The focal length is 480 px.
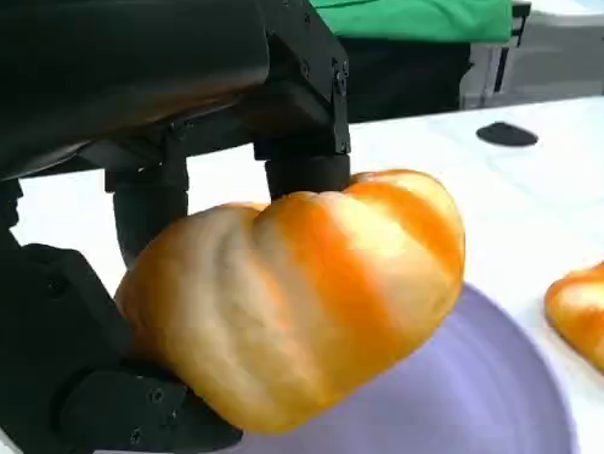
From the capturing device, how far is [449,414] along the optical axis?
21.3 centimetres

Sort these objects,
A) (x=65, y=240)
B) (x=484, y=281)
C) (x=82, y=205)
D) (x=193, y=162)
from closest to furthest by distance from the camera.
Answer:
(x=484, y=281)
(x=65, y=240)
(x=82, y=205)
(x=193, y=162)

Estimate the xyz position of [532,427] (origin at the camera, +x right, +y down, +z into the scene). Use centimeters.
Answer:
(9.1, 8.0, 19.5)

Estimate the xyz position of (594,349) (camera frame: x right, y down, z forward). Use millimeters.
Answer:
(136, 57, 229)

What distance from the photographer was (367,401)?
0.22 m

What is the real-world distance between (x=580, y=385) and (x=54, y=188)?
1.329 ft

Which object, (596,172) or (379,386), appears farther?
(596,172)

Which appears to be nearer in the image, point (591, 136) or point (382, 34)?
point (591, 136)

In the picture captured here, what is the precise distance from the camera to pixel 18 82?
0.05 m

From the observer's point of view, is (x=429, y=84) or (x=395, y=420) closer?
(x=395, y=420)

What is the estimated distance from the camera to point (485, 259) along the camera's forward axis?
31.4 centimetres

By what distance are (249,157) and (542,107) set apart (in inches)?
13.91

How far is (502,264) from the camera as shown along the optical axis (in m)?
0.31

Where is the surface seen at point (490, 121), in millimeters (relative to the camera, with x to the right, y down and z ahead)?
(205, -116, 528)

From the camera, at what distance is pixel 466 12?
0.67 metres

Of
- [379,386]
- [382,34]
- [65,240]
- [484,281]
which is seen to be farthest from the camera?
[382,34]

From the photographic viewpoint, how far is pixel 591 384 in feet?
0.75

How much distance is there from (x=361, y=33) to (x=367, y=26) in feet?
0.04

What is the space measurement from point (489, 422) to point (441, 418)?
0.062 ft

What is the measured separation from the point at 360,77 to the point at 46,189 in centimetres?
45.6

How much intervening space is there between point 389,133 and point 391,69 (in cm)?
23.5

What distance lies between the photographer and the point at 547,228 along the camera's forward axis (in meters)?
0.34

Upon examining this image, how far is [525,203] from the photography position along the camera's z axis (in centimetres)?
37.3
